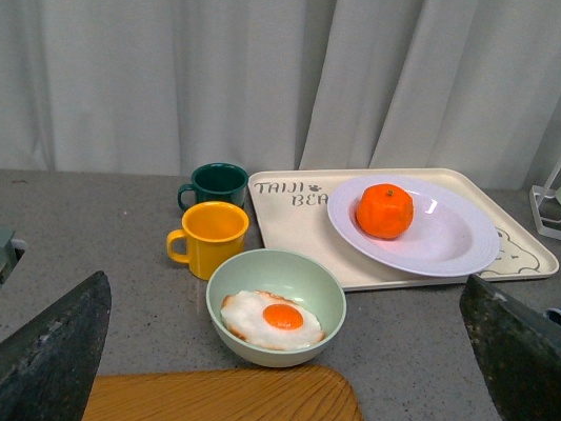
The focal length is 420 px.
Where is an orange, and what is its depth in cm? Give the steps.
Location: (383, 212)
Opposite edges: (359, 199), (409, 224)
Span in pixels = sqrt((409 - 359)^2 + (224 - 199)^2) = 56 px
True span ≈ 7.1 cm
Distance = focal length * true span / span in pixels = 420 * 7.1 / 56 = 53.2 cm
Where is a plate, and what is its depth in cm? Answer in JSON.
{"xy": [455, 247], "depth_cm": 56.6}
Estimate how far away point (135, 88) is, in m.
0.61
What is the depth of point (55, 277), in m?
0.49
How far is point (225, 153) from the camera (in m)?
0.68
